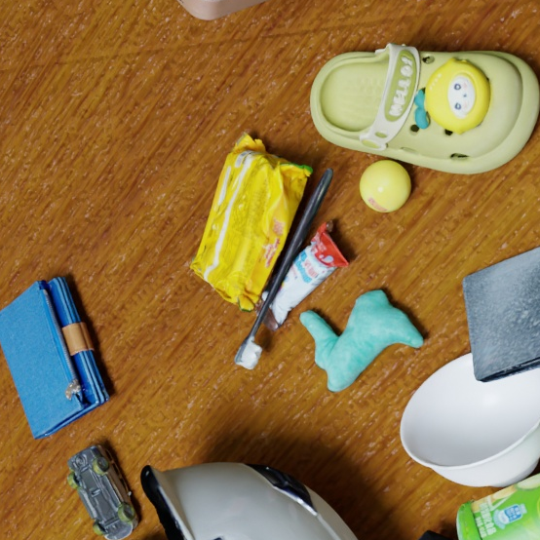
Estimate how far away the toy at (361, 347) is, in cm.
72.4
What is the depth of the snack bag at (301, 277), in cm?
74.5
